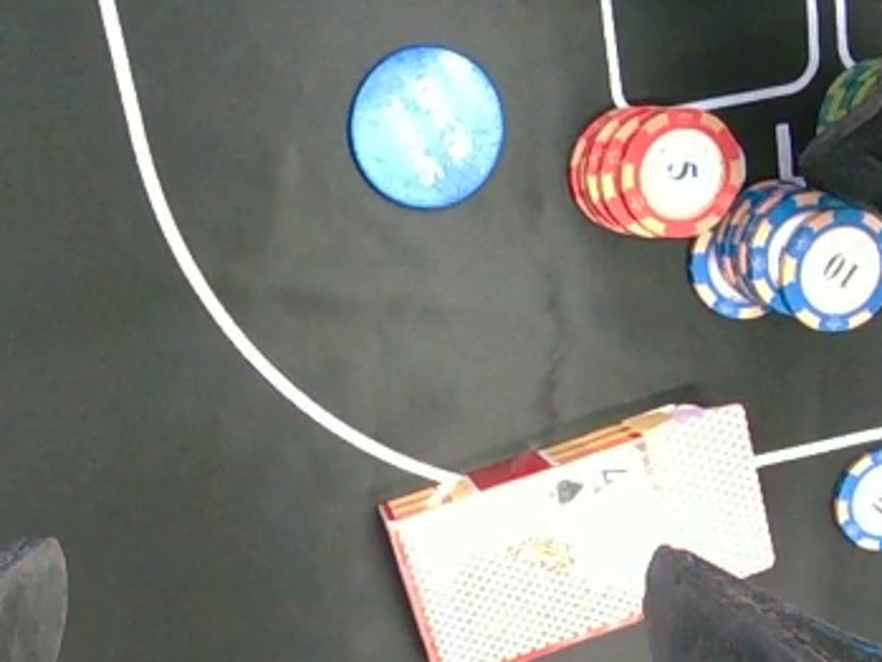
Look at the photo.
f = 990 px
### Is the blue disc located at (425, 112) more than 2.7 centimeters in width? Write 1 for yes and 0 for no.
1

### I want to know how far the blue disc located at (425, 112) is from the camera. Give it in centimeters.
30.9 centimeters.

